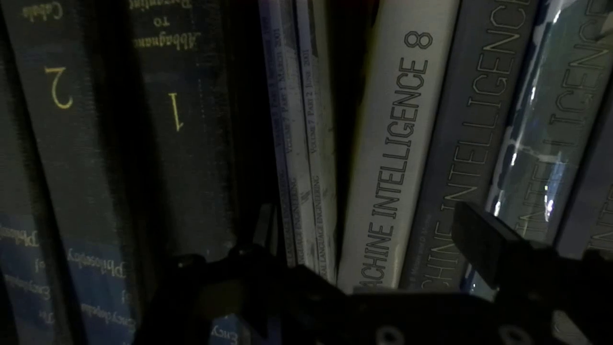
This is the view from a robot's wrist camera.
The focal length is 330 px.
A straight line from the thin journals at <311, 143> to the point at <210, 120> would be 6 cm long.
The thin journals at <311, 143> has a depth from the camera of 17 cm.
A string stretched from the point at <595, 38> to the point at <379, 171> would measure 12 cm.
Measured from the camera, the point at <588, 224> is 19 cm away.
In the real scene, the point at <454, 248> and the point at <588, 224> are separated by 7 cm, point to point.
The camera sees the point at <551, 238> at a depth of 19 cm.
